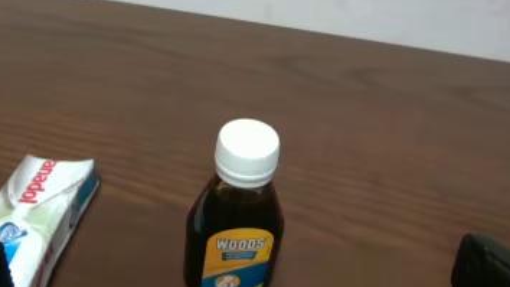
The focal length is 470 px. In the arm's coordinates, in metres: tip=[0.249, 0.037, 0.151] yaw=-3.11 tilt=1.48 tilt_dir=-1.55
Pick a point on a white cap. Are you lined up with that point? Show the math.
White cap: at (248, 137)
Spot straight below the gripper: below the picture
Error right in the picture ≈ 0.019 m
Error up in the picture ≈ 0.114 m
Picture right, in the arm's axes = (cos(yaw), sin(yaw)) = (cos(-3.11), sin(-3.11)) = (-1.000, -0.032)
Picture up, in the arm's axes = (-sin(yaw), cos(yaw)) = (0.032, -1.000)
Move = error right × picture right + error up × picture up = 0.019 × (-1.000, -0.032) + 0.114 × (0.032, -1.000) = (-0.015, -0.115) m
New position = tip + move = (0.249, 0.037) + (-0.015, -0.115) = (0.234, -0.078) m
Length of the move = √((-0.015)² + (-0.115)²) = 0.116 m
Lined up (within 0.02 m)? 0.116 ≥ 0.02, so no
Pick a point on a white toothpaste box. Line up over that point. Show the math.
White toothpaste box: at (33, 214)
Spot straight below the gripper: below the picture
Error right in the picture ≈ -0.096 m
Error up in the picture ≈ 0.132 m
Picture right, in the arm's axes = (cos(yaw), sin(yaw)) = (cos(-3.11), sin(-3.11)) = (-1.000, -0.032)
Picture up, in the arm's axes = (-sin(yaw), cos(yaw)) = (0.032, -1.000)
Move = error right × picture right + error up × picture up = -0.096 × (-1.000, -0.032) + 0.132 × (0.032, -1.000) = (0.100, -0.129) m
New position = tip + move = (0.249, 0.037) + (0.100, -0.129) = (0.349, -0.092) m
Length of the move = √(0.100² + (-0.129)²) = 0.163 m
Already lined up (within 0.02 m)? 0.163 ≥ 0.02, so no
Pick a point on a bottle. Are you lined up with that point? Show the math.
Bottle: at (235, 224)
Spot straight below the gripper: below the picture
Error right in the picture ≈ 0.017 m
Error up in the picture ≈ 0.101 m
Picture right, in the arm's axes = (cos(yaw), sin(yaw)) = (cos(-3.11), sin(-3.11)) = (-1.000, -0.032)
Picture up, in the arm's axes = (-sin(yaw), cos(yaw)) = (0.032, -1.000)
Move = error right × picture right + error up × picture up = 0.017 × (-1.000, -0.032) + 0.101 × (0.032, -1.000) = (-0.014, -0.102) m
New position = tip + move = (0.249, 0.037) + (-0.014, -0.102) = (0.235, -0.065) m
Length of the move = √((-0.014)² + (-0.102)²) = 0.103 m
Lined up (within 0.02 m)? 0.103 ≥ 0.02, so no
